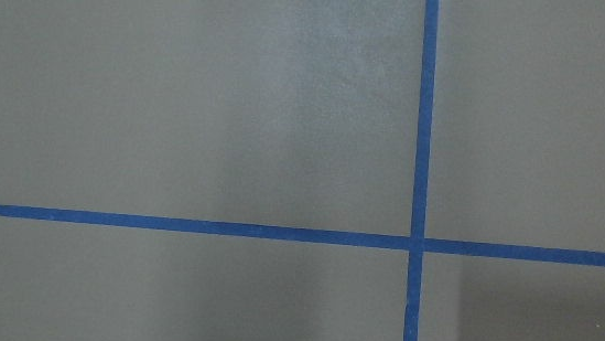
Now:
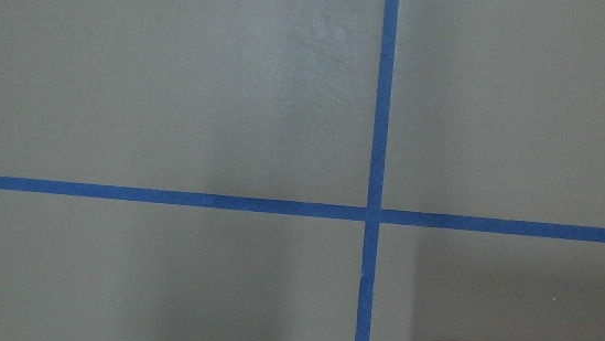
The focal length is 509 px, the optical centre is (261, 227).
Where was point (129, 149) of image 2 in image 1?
[180, 182]
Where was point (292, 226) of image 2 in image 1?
[338, 255]
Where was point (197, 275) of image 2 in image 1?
[247, 303]
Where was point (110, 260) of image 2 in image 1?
[163, 289]
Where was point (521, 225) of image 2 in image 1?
[563, 253]
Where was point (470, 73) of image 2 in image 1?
[508, 106]
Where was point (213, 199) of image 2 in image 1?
[261, 229]
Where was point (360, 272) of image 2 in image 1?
[405, 299]
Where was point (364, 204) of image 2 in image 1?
[407, 234]
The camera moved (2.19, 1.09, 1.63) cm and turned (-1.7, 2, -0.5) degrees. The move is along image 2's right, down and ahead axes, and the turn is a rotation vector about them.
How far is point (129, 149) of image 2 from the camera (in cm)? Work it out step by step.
In image 1: (180, 182)
Lens distortion: small
Without the rotation = (180, 182) rotated by (1.7, -2, 0.5) degrees = (162, 166)
Parallax in x = 162 - 129 = 33 px
Pixels from centre = 162 - 261 = -99 px
Depth = (focal length * move right - pixels from centre * move ahead) / parallax = (509 * 2.19 - (-99) * 1.63) / 33 = (1114.71 - (-161.37)) / 33 = 1276.08 / 33 = 38.7 cm
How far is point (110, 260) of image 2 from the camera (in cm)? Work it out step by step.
In image 1: (163, 289)
Lens distortion: small
Without the rotation = (163, 289) rotated by (1.7, -2, 0.5) degrees = (144, 273)
Parallax in x = 144 - 110 = 34 px
Pixels from centre = 144 - 261 = -117 px
Depth = (focal length * move right - pixels from centre * move ahead) / parallax = (509 * 2.19 - (-117) * 1.63) / 34 = (1114.71 - (-190.71)) / 34 = 1305.42 / 34 = 38.4 cm
